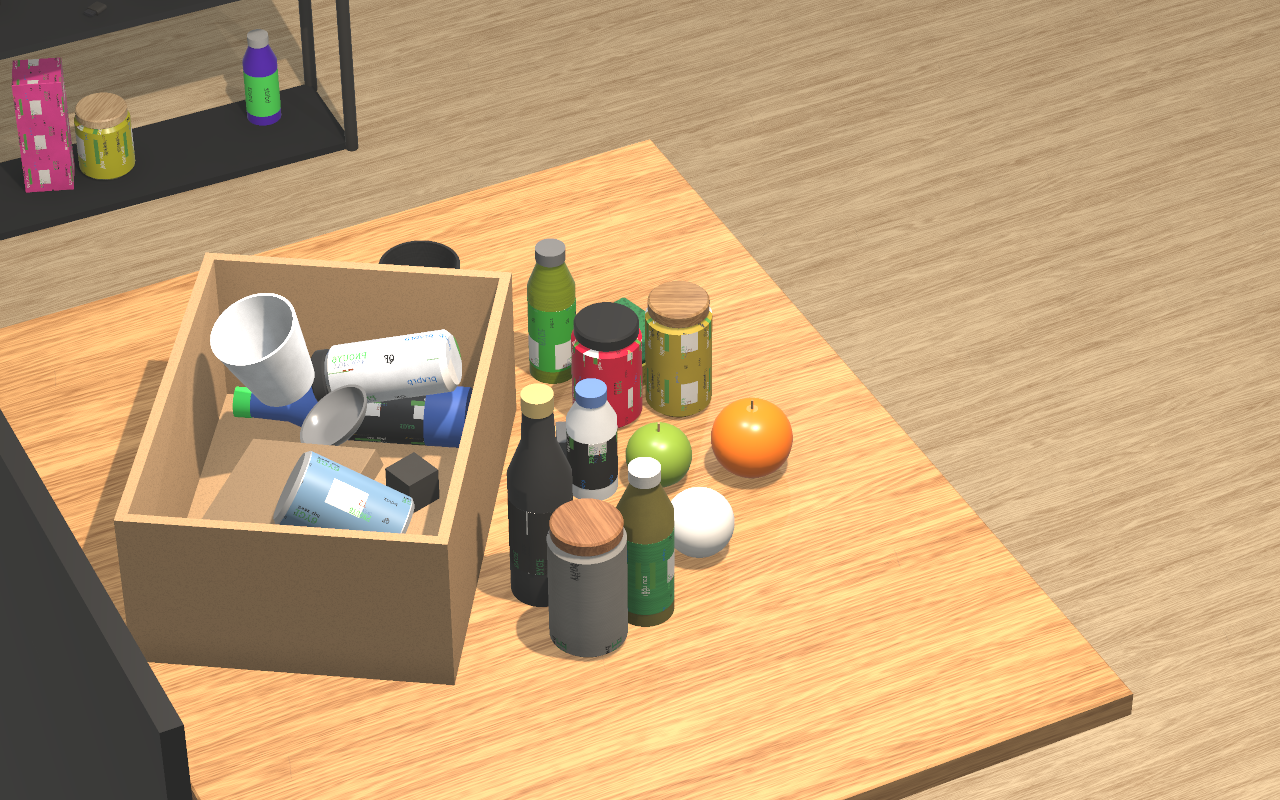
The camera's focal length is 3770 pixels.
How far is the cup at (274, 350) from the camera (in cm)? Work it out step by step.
Physical span: about 10.8 cm
Edges: (229, 306), (310, 386)
Span in pixels = sqrt((310 - 229)^2 + (386 - 306)^2) = 114 px
Distance = focal length * physical span / span in pixels = 3770 * 10.8 / 114 = 357.2 cm
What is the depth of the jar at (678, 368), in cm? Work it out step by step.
Physical span: about 13.6 cm
Edges: (678, 281), (678, 416)
Span in pixels = 416 - 281 = 135 px
Distance = focal length * physical span / span in pixels = 3770 * 13.6 / 135 = 379.8 cm
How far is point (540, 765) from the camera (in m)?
3.350
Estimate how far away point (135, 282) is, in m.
5.123
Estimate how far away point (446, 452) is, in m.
3.684
